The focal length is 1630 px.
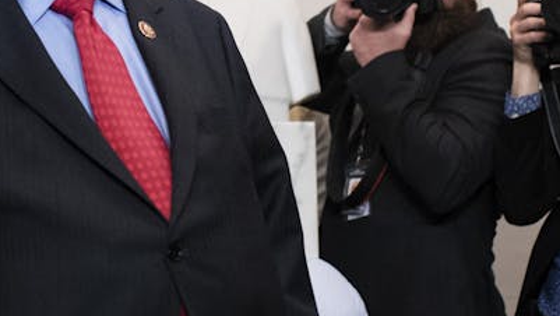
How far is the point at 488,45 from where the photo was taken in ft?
14.0

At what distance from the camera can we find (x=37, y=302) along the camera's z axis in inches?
88.8

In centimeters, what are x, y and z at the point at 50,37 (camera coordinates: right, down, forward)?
(-35, -19, 250)

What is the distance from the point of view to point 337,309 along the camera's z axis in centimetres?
325

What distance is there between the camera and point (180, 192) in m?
2.36

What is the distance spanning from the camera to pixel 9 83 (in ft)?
7.73

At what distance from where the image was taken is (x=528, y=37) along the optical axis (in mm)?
4005

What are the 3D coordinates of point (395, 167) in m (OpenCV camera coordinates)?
(0.29, 0.02, 4.08)

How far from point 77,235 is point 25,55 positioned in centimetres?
30

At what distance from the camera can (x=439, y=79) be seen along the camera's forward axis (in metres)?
4.25

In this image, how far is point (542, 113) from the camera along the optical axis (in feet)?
13.3

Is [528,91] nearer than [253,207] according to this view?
No

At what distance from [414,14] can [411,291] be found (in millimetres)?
727

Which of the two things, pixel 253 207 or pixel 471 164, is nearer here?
pixel 253 207

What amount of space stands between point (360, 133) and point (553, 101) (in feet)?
1.72

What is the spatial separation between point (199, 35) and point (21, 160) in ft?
1.55

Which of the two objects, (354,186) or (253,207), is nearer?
(253,207)

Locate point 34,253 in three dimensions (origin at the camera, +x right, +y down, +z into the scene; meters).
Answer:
(-0.34, 0.13, 2.27)

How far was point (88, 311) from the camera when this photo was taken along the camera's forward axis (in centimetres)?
227

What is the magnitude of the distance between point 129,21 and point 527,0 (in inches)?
66.1

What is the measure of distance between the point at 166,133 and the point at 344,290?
970 mm
